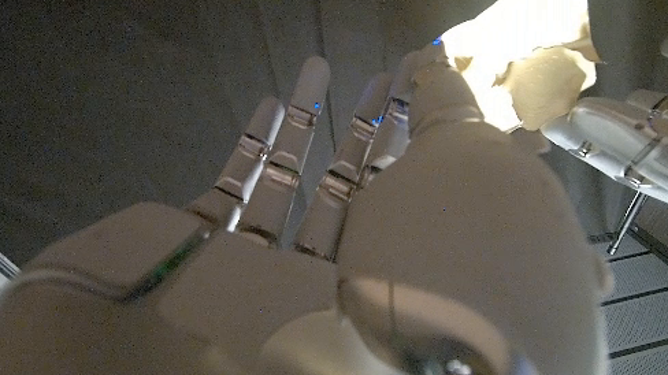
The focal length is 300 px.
(1) Estimate the camera's range to pixel (348, 114). Round it.
Solution: 57 centimetres
(2) What's the range from the camera to pixel (434, 52)? Round it.
Solution: 12 centimetres
(3) Please report the distance between the lens and the envelope seen at (529, 25). Round it.
Solution: 13 centimetres
(4) How far from pixel (206, 65) is the envelope seen at (529, 25)? Round it.
Solution: 48 centimetres
(5) Roughly how far is pixel (348, 114) from pixel (434, 52) in the actual scene? Round it.
Solution: 46 centimetres
(6) So which is further, pixel (527, 352) or pixel (325, 132)?
Solution: pixel (325, 132)
